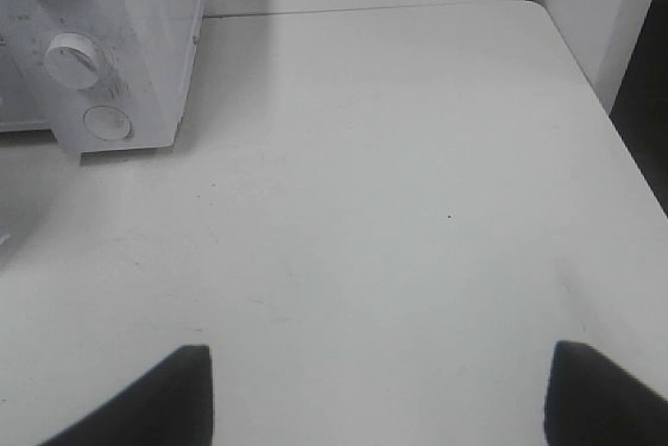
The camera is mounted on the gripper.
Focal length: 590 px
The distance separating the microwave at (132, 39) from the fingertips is 40.2 centimetres.
